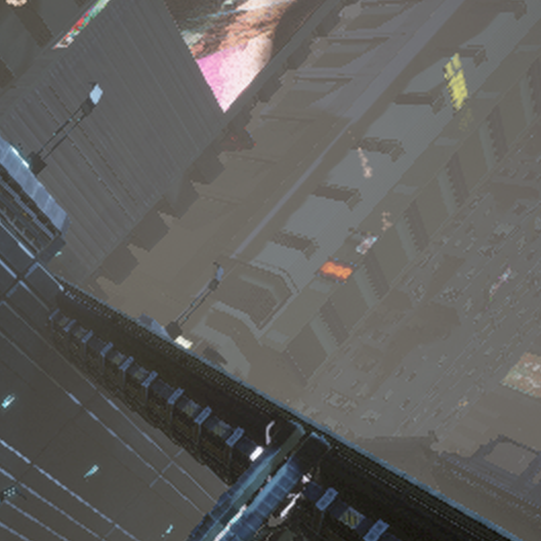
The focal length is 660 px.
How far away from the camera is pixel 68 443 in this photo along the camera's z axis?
2614 centimetres

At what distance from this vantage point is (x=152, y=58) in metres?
37.4

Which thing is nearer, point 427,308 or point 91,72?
point 91,72

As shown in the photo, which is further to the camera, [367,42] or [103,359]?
[367,42]

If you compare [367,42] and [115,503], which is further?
[367,42]

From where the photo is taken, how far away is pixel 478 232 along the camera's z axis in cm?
8213

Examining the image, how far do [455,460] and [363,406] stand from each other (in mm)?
31828

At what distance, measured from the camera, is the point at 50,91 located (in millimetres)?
33840

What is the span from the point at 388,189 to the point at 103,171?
35.6 meters

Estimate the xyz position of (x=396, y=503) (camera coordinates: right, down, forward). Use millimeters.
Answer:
(2488, 4639, 12914)

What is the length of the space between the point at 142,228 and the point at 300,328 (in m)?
21.0

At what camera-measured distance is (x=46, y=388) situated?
80.8 feet

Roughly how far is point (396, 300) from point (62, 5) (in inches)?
2069

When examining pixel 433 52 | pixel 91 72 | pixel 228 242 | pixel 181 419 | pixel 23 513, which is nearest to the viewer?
pixel 181 419

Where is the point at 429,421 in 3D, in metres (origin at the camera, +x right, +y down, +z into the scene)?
(17.19, 17.02, 74.29)

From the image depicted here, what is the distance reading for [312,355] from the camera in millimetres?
61560

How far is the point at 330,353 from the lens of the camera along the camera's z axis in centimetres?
6317

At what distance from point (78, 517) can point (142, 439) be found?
4.58 m

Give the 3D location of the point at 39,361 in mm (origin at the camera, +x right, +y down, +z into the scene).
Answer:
(-8901, 3472, 24216)

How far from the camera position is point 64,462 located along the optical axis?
26196mm

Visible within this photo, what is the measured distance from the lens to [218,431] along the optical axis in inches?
647

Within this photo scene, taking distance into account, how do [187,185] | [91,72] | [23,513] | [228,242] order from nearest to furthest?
[23,513] → [91,72] → [187,185] → [228,242]

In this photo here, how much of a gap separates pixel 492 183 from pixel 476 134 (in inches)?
729
